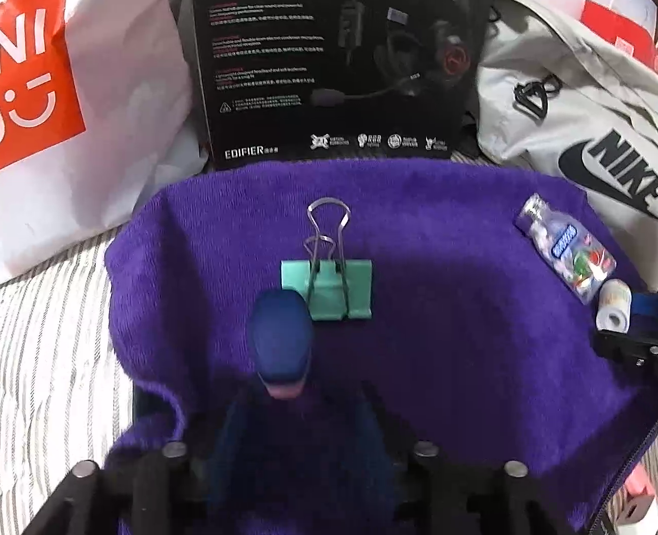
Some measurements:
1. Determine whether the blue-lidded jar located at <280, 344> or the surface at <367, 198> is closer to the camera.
The blue-lidded jar located at <280, 344> is in front.
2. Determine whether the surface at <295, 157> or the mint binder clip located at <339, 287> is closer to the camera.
The mint binder clip located at <339, 287> is in front.
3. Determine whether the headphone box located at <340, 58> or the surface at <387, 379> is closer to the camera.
The surface at <387, 379> is in front.
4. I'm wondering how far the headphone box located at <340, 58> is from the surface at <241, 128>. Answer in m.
Around 0.085 meters.
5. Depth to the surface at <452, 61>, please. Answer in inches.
Somewhere near 7.6 inches.
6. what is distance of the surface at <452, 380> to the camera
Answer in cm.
The depth is 13.0 centimeters.
